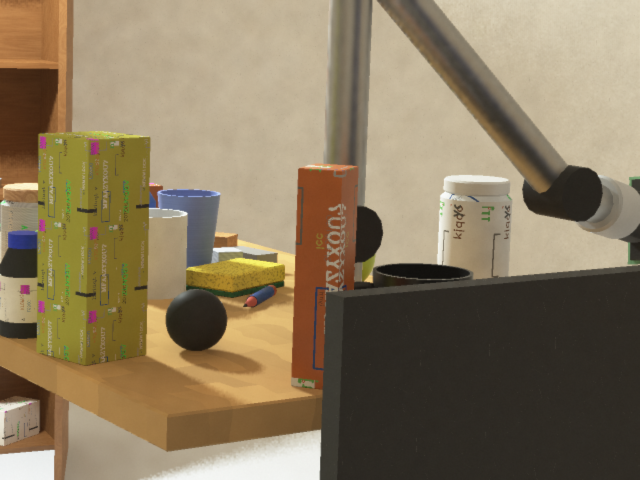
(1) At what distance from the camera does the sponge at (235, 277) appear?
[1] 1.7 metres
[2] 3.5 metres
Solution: 1
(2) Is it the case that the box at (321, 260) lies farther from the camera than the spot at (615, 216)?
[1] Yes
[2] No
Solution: 2
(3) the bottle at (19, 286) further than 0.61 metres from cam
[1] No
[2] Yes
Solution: 2
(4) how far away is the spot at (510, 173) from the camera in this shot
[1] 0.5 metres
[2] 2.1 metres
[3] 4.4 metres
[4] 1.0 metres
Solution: 3
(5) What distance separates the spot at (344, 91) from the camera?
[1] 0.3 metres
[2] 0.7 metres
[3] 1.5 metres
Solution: 3
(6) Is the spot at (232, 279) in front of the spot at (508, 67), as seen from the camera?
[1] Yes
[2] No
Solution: 1
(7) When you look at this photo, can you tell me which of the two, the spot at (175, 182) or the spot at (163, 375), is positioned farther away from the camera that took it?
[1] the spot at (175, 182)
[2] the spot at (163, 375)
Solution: 1
